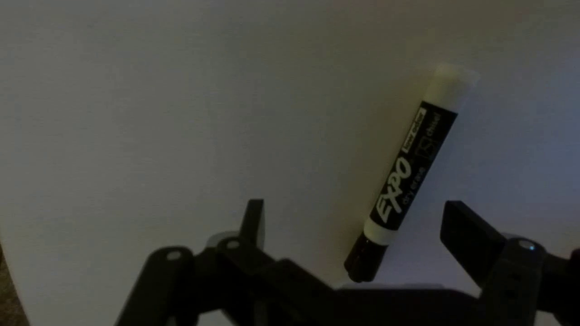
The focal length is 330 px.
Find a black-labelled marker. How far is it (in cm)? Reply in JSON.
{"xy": [454, 80], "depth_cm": 15.3}
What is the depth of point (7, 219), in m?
0.207
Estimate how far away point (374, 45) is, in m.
0.158
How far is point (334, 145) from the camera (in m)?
0.175
